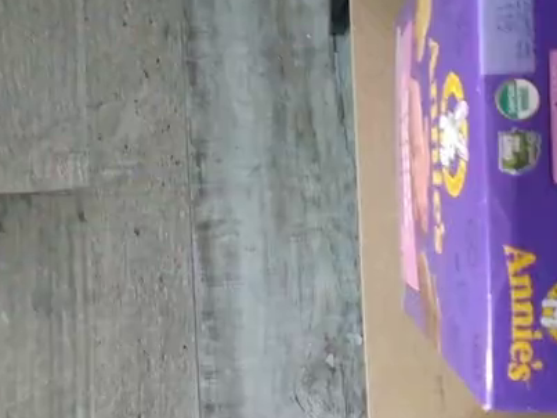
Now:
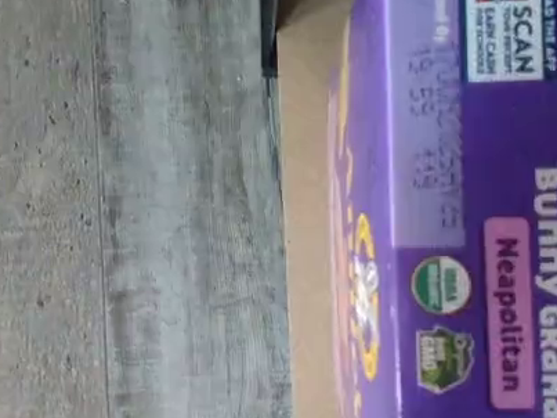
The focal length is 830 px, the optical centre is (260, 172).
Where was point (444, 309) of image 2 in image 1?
[519, 116]
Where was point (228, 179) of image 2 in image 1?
[300, 124]
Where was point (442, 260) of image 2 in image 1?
[518, 82]
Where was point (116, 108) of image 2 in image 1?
[202, 62]
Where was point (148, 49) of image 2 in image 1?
[229, 11]
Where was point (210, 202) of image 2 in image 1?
[284, 145]
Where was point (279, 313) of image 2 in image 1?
[345, 241]
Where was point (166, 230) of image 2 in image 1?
[245, 169]
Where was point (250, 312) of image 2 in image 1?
[320, 240]
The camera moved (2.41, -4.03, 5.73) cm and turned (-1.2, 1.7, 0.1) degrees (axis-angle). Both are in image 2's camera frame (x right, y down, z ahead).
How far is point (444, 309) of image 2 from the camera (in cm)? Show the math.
Match in image 1: (519, 116)
Lens distortion: small
Corrected for the turn = (519, 116) rotated by (1.2, -1.7, -0.1) degrees = (493, 99)
Parallax in y = 99 - 309 = -210 px
Pixels from centre = 99 - 172 = -73 px
Depth = (focal length * move down - pixels from centre * move ahead) / parallax = (830 * (-4.03) - (-73) * 5.73) / (-210) = (-3344.9 - (-418.29)) / (-210) = -2926.61 / (-210) = 13.9 cm
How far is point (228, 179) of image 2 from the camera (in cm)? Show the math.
Match in image 1: (300, 124)
Lens distortion: small
Corrected for the turn = (300, 124) rotated by (1.2, -1.7, -0.1) degrees = (275, 107)
Parallax in y = 107 - 179 = -72 px
Pixels from centre = 107 - 172 = -65 px
Depth = (focal length * move down - pixels from centre * move ahead) / parallax = (830 * (-4.03) - (-65) * 5.73) / (-72) = (-3344.9 - (-372.45)) / (-72) = -2972.45 / (-72) = 41.3 cm
